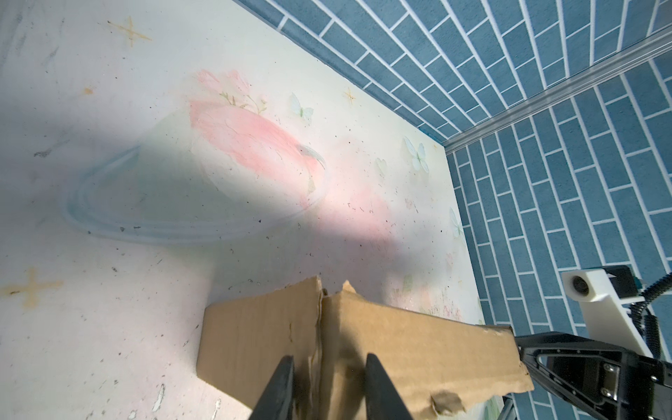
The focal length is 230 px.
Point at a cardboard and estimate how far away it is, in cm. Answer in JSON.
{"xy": [451, 363], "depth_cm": 14.5}
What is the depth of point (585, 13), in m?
0.434
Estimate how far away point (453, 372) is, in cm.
14.3
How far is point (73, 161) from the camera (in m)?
0.177
